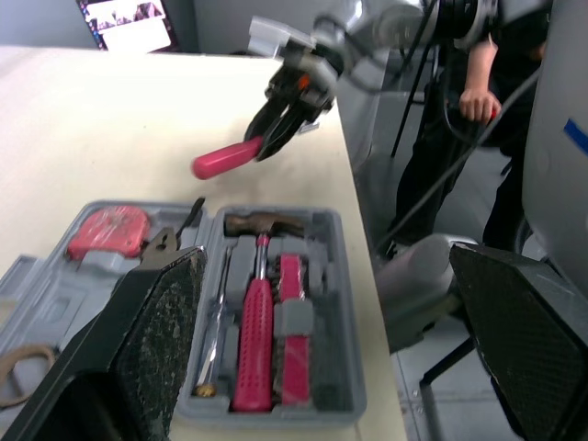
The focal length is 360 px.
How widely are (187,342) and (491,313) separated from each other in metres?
0.072

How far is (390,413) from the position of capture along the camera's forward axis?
0.232m

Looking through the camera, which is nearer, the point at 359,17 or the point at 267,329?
the point at 267,329

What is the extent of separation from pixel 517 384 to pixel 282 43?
0.313 m

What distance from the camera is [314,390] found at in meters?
0.231

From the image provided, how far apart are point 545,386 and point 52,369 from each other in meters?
0.085

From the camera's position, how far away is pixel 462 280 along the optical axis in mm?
99

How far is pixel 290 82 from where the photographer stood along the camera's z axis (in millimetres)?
346

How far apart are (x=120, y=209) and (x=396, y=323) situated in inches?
13.56

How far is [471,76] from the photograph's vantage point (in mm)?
953

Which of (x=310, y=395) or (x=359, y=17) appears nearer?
(x=310, y=395)

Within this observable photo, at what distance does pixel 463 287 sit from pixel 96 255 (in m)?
0.288

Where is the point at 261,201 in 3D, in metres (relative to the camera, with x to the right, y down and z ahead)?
(-0.037, -0.021, 0.381)

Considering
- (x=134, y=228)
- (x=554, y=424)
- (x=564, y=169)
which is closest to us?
(x=554, y=424)

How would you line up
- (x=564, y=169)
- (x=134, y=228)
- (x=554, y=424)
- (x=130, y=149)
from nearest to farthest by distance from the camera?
1. (x=554, y=424)
2. (x=564, y=169)
3. (x=134, y=228)
4. (x=130, y=149)

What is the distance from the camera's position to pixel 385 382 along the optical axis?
0.246m

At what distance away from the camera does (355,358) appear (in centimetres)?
24.7

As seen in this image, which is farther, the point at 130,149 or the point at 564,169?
the point at 130,149

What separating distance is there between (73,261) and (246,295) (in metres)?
0.149

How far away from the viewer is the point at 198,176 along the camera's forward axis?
35.5 cm

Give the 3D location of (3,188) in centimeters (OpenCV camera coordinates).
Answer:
(-30.7, -3.5, 37.2)

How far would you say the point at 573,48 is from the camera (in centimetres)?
21.5

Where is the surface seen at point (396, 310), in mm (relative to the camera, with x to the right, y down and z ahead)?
(124, 110, 447)
